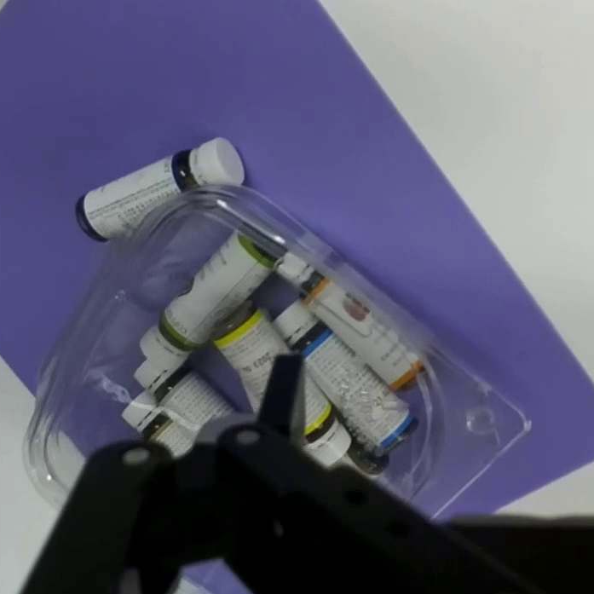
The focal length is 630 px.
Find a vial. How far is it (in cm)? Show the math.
Location: (114, 205)
Opposite edges: (79, 225), (238, 154)
Apparent span = sqrt((238 - 79)^2 + (225 - 154)^2) = 174 px
Real span ≈ 8.1 cm
Depth = focal length * real span / apparent span = 630 * 8.1 / 174 = 29.3 cm
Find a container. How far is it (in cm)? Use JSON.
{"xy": [470, 424], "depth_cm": 22.4}
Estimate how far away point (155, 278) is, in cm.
28.7
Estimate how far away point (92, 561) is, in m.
0.08
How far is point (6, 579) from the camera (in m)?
0.41
